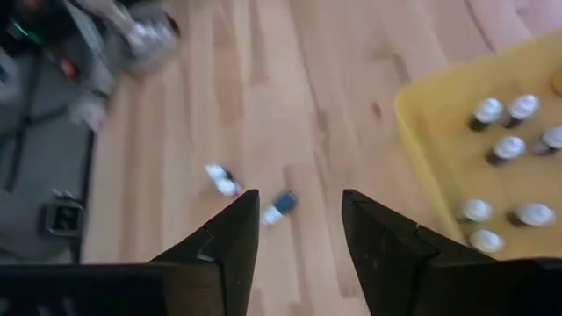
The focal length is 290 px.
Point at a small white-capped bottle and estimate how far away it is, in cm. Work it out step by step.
Location: (507, 149)
Opposite edges: (500, 140), (509, 160)
Span in the image = √((509 − 500)² + (160 − 140)²) = 22 px
Actual span ≈ 2.0 cm
Depth = focal length × actual span ÷ span in the image = 290 × 2.0 ÷ 22 = 26.4 cm
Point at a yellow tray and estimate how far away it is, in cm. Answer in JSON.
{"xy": [437, 101], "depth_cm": 30.6}
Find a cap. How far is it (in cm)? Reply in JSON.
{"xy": [523, 108], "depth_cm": 25.9}
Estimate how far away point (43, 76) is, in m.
0.634
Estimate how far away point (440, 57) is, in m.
0.342
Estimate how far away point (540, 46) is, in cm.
25.9
